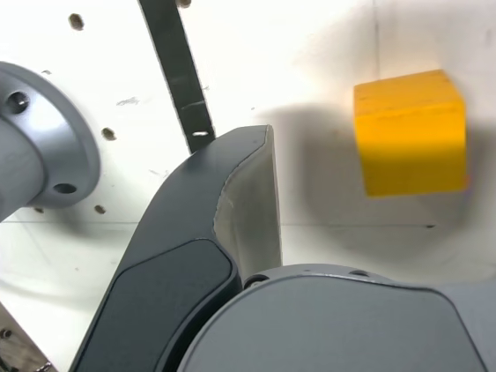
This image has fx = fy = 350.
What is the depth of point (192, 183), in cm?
9.0
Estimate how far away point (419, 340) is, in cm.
4.9
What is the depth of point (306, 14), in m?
0.156
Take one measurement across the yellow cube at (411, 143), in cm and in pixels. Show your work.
Actual size ≈ 5.3 cm
Edge pixels: (405, 75), (416, 193)
Apparent size = √((416 − 405)² + (193 − 75)²) = 119 px
